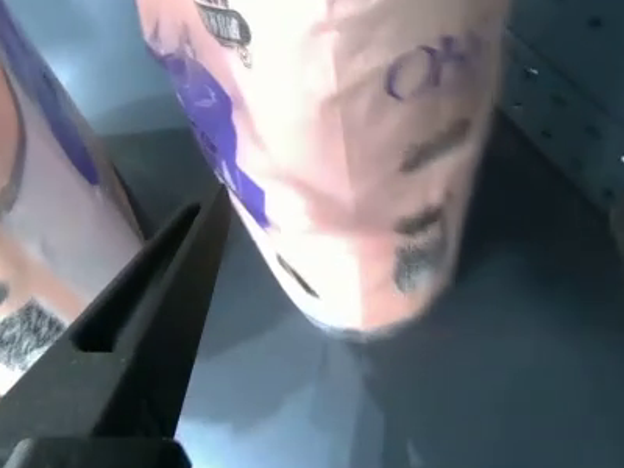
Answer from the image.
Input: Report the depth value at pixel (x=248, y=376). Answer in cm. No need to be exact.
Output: 23 cm.
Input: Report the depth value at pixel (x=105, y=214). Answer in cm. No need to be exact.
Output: 21 cm.
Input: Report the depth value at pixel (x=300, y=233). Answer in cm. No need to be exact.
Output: 18 cm.
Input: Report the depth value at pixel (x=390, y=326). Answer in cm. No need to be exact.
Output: 24 cm.
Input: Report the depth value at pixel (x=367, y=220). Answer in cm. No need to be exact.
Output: 17 cm.
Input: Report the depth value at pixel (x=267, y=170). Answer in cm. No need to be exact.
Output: 15 cm.
